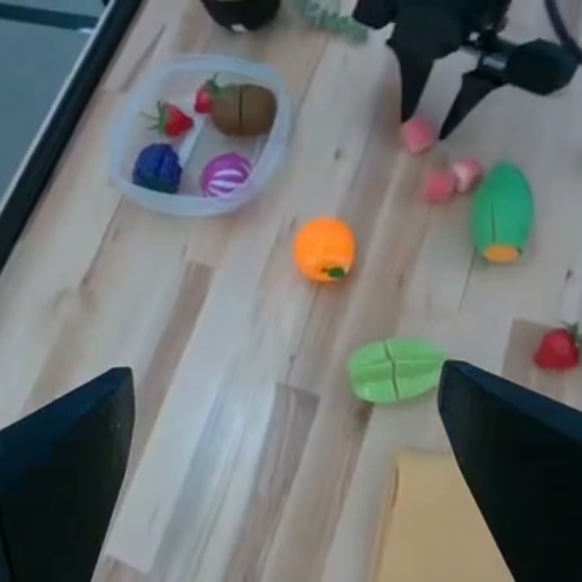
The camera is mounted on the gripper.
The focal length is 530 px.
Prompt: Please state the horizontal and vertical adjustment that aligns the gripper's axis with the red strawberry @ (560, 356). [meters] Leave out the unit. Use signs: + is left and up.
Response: -0.237, -0.123

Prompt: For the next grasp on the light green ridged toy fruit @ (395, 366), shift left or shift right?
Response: right

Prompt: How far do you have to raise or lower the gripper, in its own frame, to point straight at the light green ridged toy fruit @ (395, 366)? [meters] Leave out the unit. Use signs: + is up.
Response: -0.134

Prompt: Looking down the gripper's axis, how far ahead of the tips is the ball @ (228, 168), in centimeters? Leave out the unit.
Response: 39.4

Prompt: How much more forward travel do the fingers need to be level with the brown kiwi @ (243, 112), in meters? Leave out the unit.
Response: 0.436

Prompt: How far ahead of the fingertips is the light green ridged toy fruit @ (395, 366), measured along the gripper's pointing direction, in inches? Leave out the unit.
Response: 10.6

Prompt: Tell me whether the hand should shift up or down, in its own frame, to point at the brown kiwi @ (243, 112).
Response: up

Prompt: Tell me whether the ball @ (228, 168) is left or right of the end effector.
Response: left

